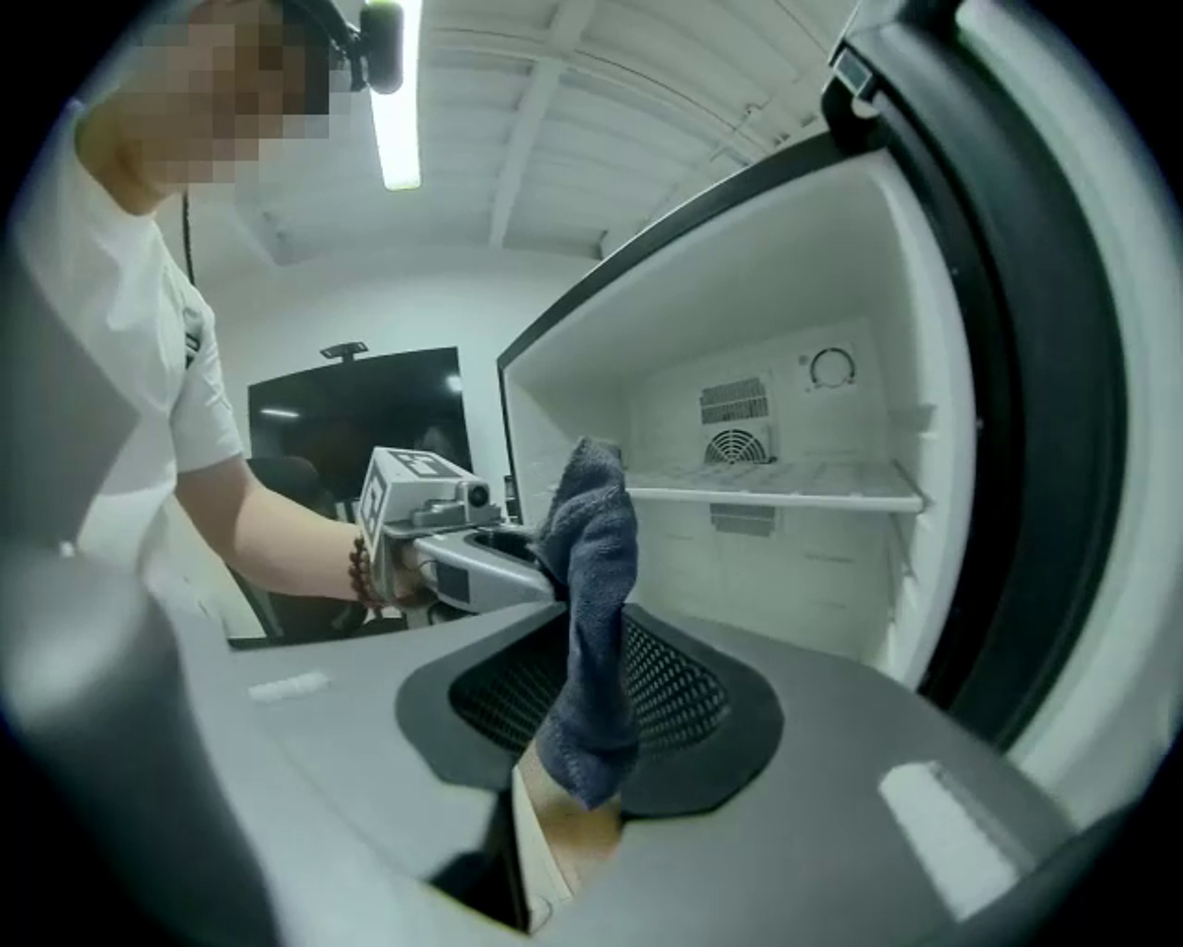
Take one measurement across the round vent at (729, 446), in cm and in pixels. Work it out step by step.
Physical span ≈ 6.9 cm
Edges: (708, 446), (764, 446)
Span in pixels = 764 - 708 = 56 px
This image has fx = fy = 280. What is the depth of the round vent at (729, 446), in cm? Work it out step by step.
Depth = focal length × physical span / span in pixels = 280 × 6.9 / 56 = 34.5 cm
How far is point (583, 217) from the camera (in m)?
1.813
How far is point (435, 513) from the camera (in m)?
0.176
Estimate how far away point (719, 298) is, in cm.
19.1
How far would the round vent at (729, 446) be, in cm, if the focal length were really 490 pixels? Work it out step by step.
Depth = focal length × physical span / span in pixels = 490 × 6.9 / 56 = 60.4 cm
